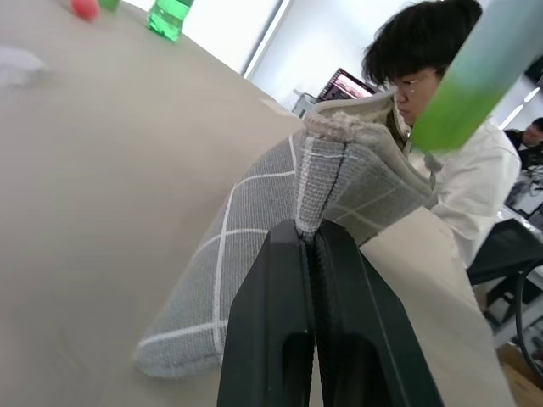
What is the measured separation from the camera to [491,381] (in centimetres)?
22.9

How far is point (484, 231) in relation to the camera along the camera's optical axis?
2.481ft

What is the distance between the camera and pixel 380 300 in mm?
65

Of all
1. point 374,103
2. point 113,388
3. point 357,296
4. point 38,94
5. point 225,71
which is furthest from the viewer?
point 225,71

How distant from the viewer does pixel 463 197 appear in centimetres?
76.8

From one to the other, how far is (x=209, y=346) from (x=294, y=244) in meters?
0.046

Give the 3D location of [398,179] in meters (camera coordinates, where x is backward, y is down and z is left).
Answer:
(-0.090, -0.007, -0.033)

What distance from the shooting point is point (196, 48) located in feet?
2.534

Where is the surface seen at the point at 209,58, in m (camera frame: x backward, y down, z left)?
(-0.757, -0.337, 0.149)

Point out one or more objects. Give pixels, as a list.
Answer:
- person (424, 76)
- pouch (255, 246)

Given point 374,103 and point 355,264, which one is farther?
point 374,103

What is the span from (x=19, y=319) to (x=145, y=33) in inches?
25.30

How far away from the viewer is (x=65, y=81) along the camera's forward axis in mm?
266

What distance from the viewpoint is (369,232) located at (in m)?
0.117

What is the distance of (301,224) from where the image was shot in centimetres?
8.0

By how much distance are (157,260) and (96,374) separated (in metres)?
0.062

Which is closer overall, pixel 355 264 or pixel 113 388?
pixel 355 264

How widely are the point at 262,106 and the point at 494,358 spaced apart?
548 millimetres
